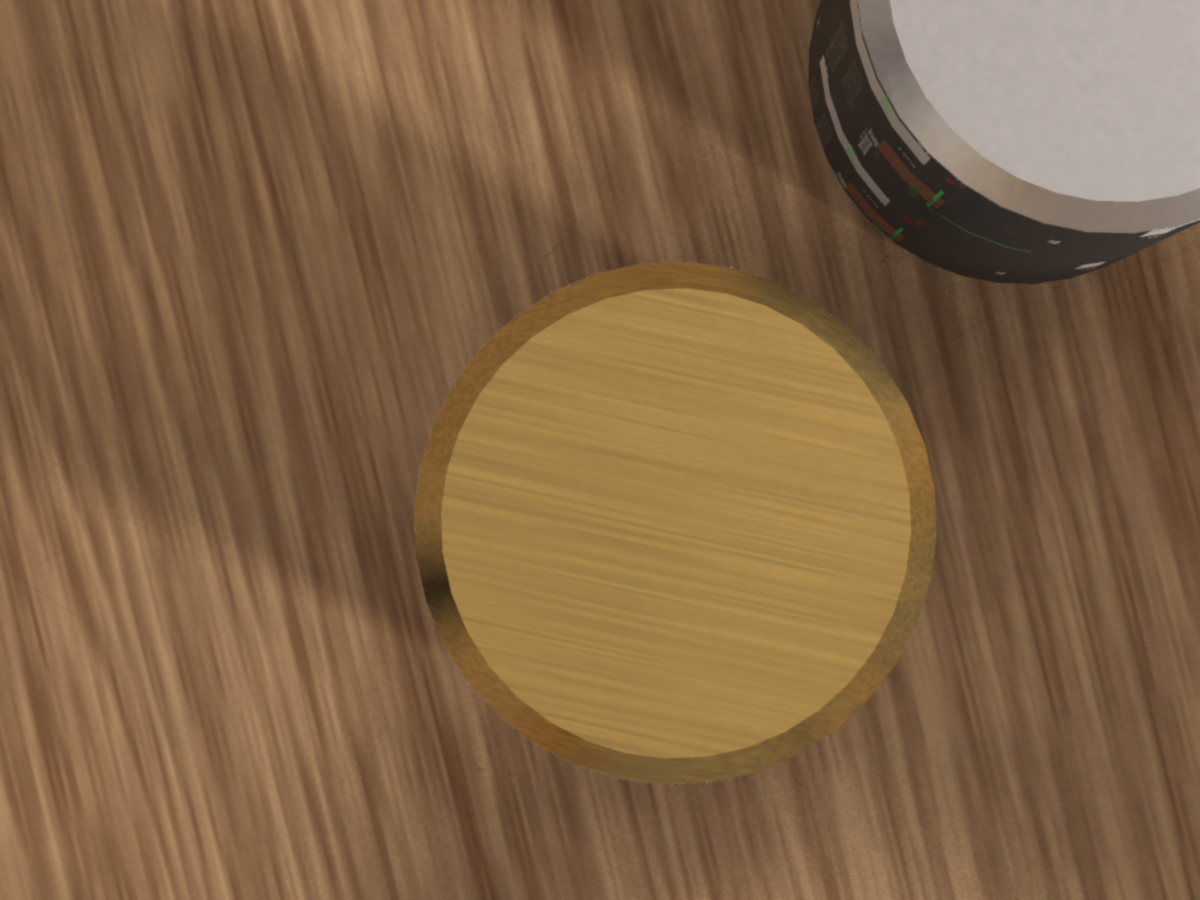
Prompt: camera to the spot at pixel <423, 406> distance pls
Use millimetres. Tell me briefly.
Response: It's roughly 545 mm from the lens.

Prompt: how far between the spot at pixel <1034, 63> and the spot at pixel <823, 430>
Use millimetres. Tell me briefly.
Response: I'd say 60 mm.

Prompt: which one is more distant the spot at pixel <995, 891> or the can at <675, 523>
Tell me briefly.
Response: The spot at pixel <995, 891> is deeper.

Prompt: What distance is the spot at pixel <845, 421> from the camera at? Use millimetres. Tell me briefly.
Response: Its depth is about 435 mm.

